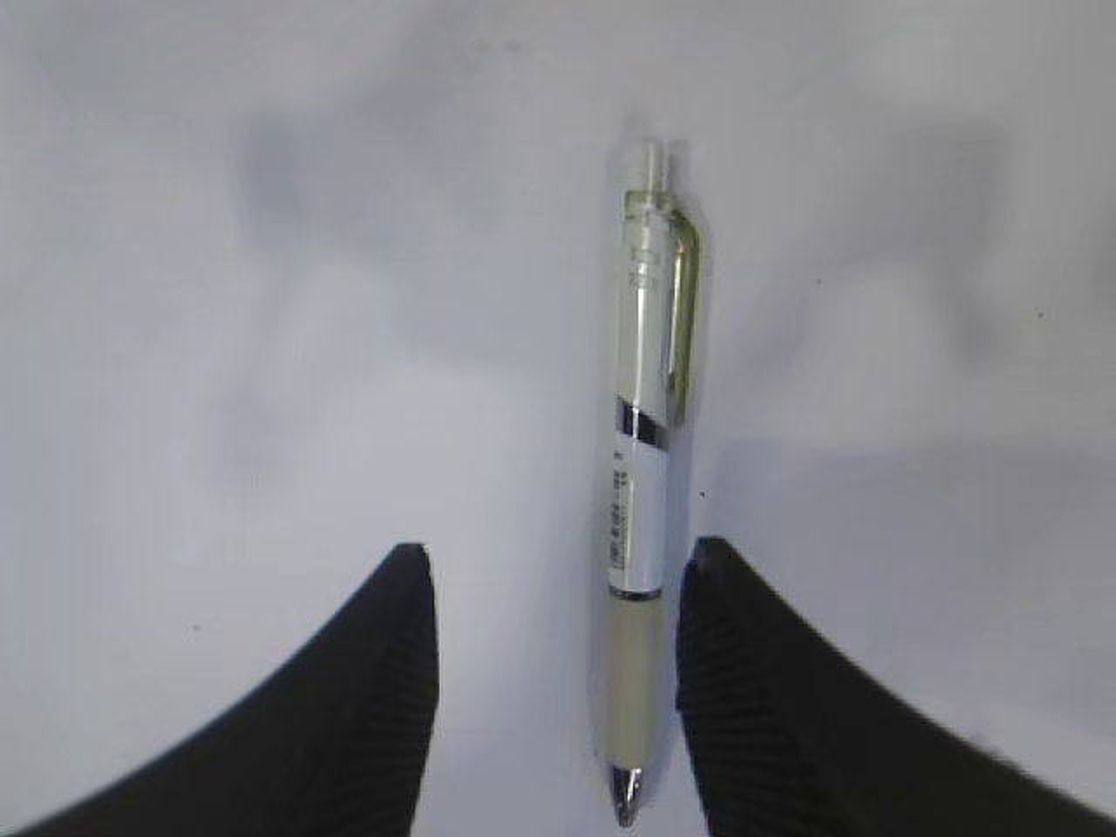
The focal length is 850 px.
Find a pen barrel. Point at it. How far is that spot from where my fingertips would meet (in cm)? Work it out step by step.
Where the fingertips would meet: at (553, 564), depth ≈ 12.1 cm
Pen barrel: at (633, 619), depth ≈ 18.4 cm
Ahead = object depth - fingertip depth = 18.4 - 12.1 = 6.3 cm
Right of the fingertips ≈ 1.7 cm
Down from the fingertips ≈ 2.5 cm
Total distance = sqrt(ahead^2 + right^2 + down^2) = sqrt(6.3^2 + 1.7^2 + 2.5^2) = 7.0 cm
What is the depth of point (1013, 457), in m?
0.185
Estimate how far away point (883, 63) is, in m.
0.176
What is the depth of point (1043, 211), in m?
0.178
